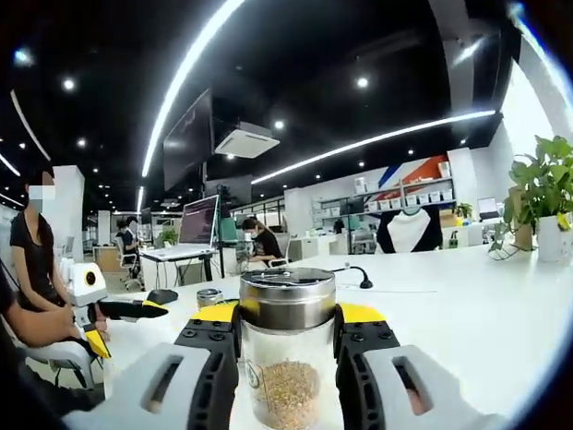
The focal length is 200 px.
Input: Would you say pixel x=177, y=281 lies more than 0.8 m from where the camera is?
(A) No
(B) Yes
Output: B
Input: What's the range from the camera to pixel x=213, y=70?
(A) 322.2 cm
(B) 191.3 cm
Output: B
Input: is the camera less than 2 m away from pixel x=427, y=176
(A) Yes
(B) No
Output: B
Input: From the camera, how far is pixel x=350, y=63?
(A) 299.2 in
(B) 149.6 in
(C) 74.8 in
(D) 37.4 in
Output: C
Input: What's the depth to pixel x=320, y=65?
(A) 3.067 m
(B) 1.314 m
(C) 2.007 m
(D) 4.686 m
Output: C
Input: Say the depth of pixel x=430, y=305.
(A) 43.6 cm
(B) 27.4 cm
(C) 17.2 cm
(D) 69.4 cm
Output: B
